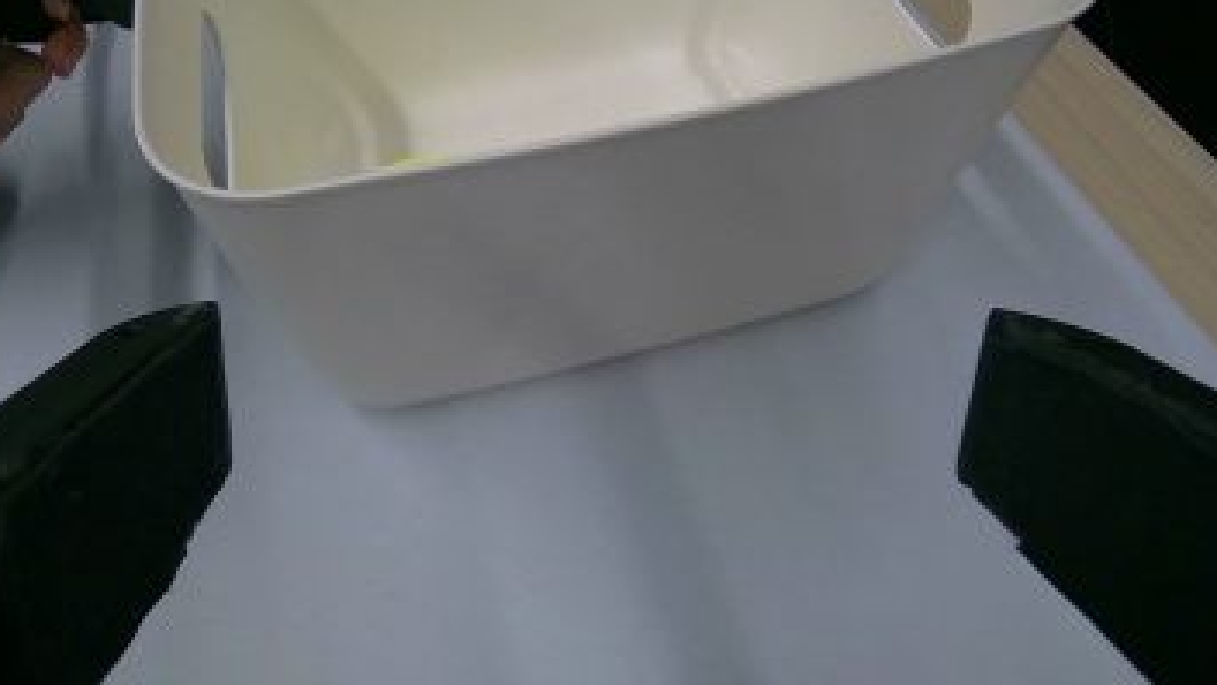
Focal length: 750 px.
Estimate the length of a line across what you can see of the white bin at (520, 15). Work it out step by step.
Actual size ≈ 23.6 cm
Edges: (140, 129), (990, 129)
Size in the image = 990 - 140 = 850 px
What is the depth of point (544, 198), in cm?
19.0
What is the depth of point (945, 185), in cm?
24.5
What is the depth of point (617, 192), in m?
0.194
